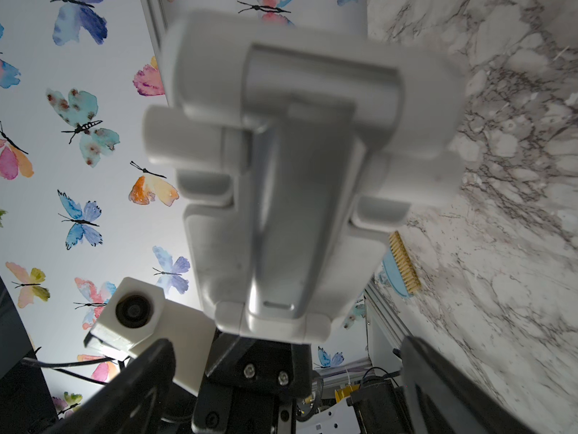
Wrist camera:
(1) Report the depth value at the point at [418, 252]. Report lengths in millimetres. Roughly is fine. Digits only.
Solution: 423
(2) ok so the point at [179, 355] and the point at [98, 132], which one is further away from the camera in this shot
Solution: point at [98, 132]
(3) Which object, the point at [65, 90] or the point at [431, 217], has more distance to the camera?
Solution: point at [65, 90]
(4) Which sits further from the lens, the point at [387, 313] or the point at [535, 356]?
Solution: point at [387, 313]
